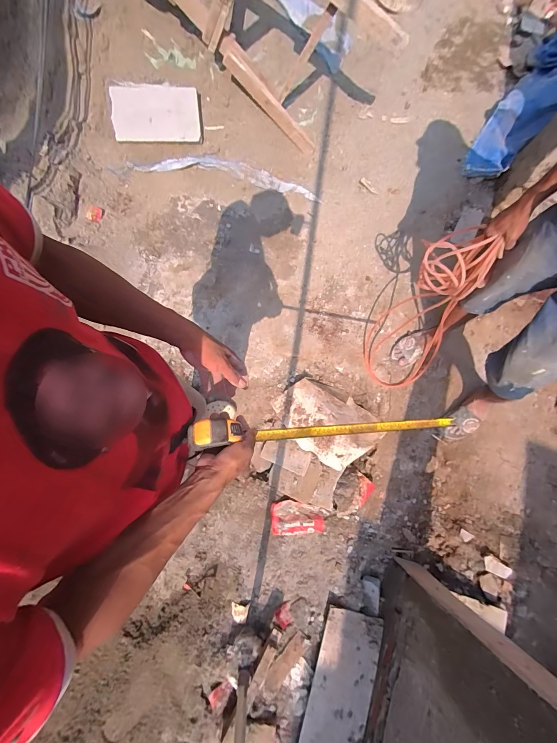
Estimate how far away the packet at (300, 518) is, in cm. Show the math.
Endpoints: (270, 518), (323, 518)
Actual span ≈ 22.7 cm
Span in pixels = 323 - 270 = 53 px
Focal length ≈ 320 px
Distance from the camera = focal length · actual span / span in pixels = 320 · 22.7 / 53 = 137.1 cm
